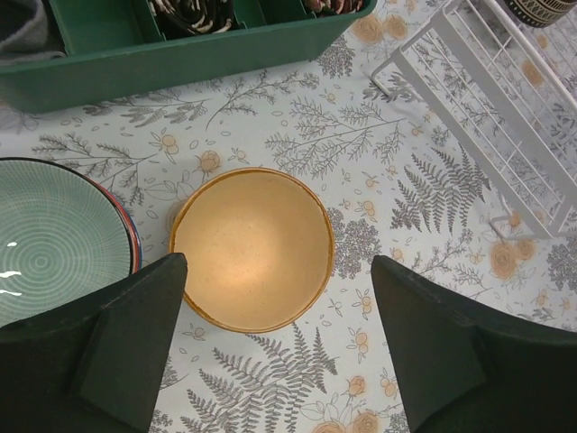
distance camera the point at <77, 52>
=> around 11.1 in
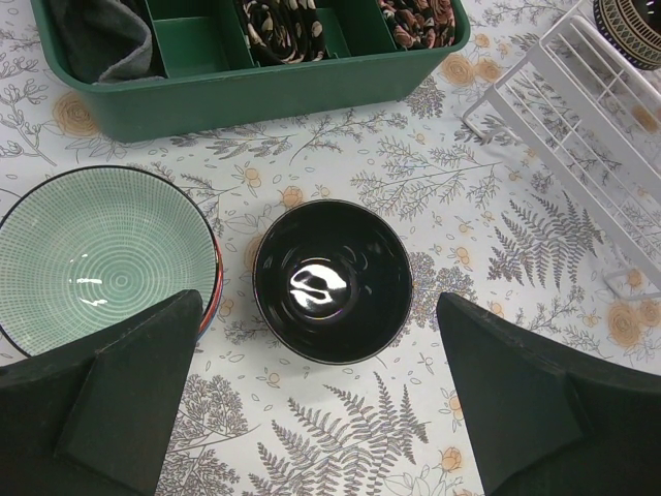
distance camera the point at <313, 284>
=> around 12.3 in
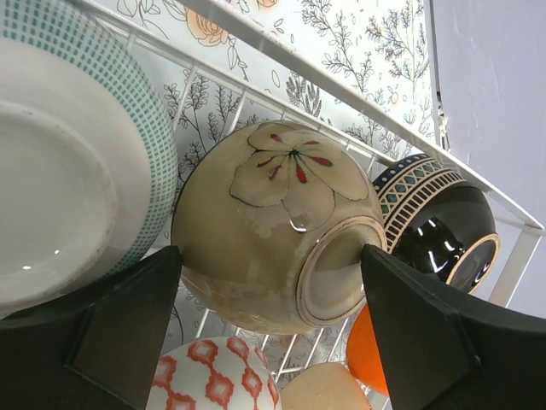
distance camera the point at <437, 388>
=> around 3.1 in
